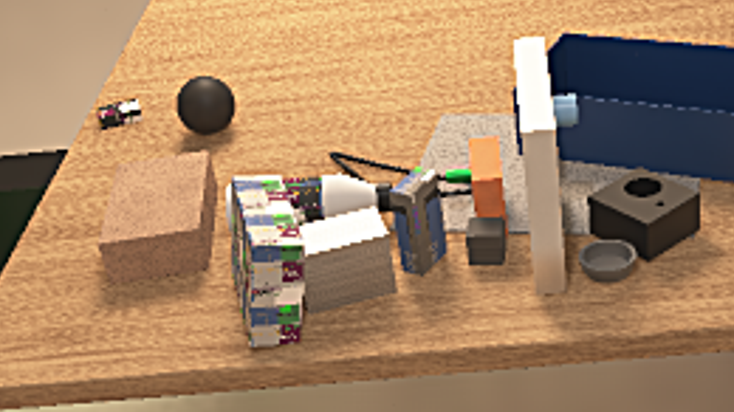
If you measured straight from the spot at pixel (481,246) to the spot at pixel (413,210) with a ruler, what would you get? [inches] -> 3.0
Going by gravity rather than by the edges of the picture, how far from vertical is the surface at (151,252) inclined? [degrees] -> 1
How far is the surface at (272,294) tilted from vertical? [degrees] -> 0
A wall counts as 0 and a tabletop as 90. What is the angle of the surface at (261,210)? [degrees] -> 78
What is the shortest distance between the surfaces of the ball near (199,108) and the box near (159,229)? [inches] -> 4.1
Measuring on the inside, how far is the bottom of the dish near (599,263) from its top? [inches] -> 0.5
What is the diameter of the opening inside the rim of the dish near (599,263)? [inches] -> 1.7
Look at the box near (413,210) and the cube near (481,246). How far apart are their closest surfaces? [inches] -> 0.9
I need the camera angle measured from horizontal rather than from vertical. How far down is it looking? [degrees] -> 31
